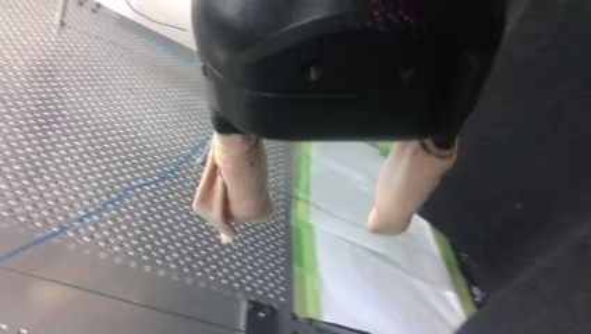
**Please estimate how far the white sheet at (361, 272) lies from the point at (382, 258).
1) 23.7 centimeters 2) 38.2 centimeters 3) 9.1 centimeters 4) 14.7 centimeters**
3) 9.1 centimeters

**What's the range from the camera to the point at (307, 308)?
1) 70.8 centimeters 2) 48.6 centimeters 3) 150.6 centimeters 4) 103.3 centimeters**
1) 70.8 centimeters

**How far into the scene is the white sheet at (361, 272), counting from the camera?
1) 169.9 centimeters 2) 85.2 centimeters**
2) 85.2 centimeters

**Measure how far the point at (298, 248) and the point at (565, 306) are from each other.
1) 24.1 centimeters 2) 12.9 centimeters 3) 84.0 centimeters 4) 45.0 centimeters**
4) 45.0 centimeters

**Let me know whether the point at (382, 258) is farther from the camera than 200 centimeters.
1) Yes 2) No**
2) No

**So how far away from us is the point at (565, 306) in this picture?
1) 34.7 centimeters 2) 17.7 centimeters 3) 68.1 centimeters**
3) 68.1 centimeters

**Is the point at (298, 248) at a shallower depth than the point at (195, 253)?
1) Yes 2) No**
2) No

